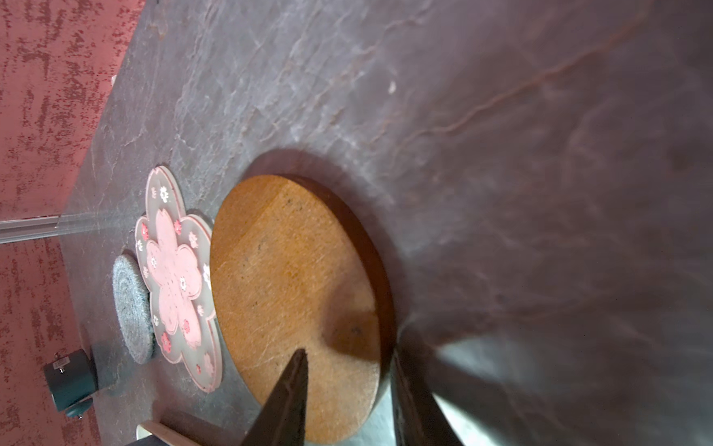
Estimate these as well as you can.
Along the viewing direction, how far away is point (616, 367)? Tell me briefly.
That's 6.5 cm.

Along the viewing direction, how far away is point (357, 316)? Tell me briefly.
That's 9.3 cm.

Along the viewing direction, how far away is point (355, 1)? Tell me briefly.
That's 8.8 cm.

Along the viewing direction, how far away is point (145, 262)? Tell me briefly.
That's 23.9 cm.

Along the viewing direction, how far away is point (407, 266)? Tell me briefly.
That's 9.1 cm.

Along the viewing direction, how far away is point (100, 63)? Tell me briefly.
That's 24.8 cm.

